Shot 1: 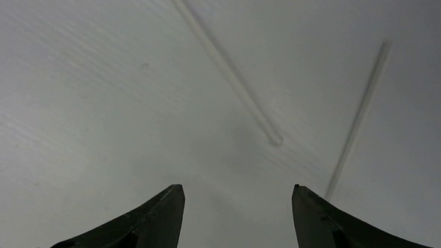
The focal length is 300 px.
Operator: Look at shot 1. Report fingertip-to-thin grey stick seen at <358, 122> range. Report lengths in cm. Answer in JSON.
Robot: {"estimate_cm": 11.6}
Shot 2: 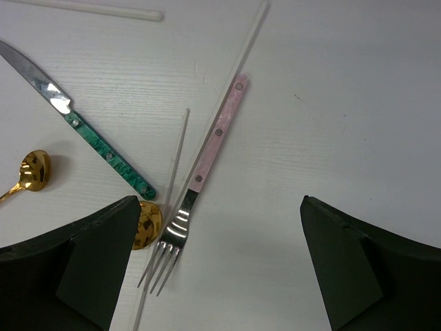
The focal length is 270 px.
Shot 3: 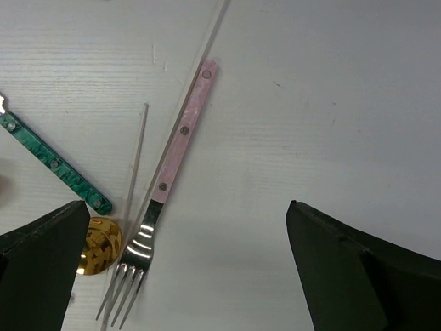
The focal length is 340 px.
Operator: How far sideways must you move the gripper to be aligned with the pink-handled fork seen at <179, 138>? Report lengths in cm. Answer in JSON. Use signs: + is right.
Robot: {"right_cm": -0.5}
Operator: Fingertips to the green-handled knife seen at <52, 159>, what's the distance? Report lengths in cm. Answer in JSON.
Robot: {"estimate_cm": 15.8}
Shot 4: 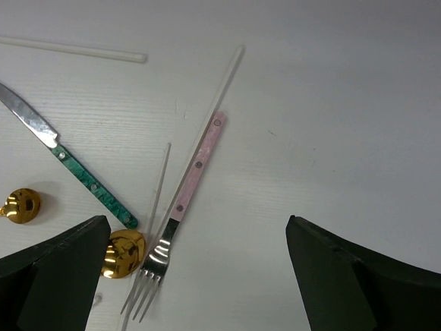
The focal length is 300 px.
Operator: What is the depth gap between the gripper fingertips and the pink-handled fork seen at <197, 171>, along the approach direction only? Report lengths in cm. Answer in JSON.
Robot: {"estimate_cm": 12.1}
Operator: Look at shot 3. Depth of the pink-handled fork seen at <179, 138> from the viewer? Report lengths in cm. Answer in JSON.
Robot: {"estimate_cm": 26.1}
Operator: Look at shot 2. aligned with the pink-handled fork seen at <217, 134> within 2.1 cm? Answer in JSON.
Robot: {"estimate": false}
